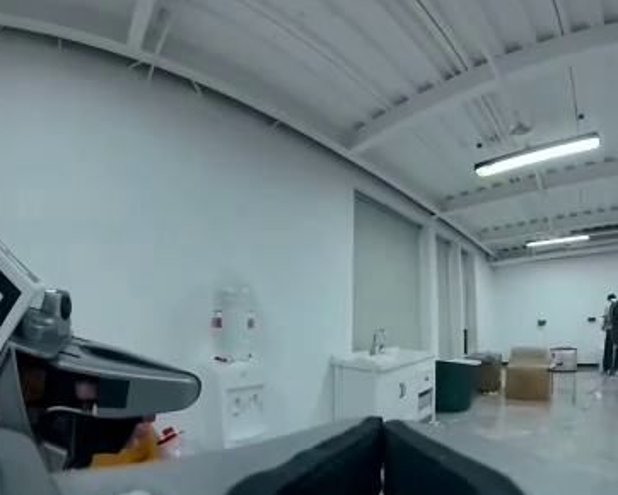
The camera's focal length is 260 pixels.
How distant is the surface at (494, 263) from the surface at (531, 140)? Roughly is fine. Roughly 319 centimeters
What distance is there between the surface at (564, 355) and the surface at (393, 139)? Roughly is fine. Roughly 380 centimeters
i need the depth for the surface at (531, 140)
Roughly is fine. Roughly 201 centimeters
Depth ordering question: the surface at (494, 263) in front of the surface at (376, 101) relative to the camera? No
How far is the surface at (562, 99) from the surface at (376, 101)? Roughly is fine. Roughly 165 centimeters
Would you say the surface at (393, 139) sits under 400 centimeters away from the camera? Yes
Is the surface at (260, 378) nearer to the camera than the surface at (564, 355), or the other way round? The surface at (260, 378)
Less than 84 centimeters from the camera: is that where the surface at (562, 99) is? No
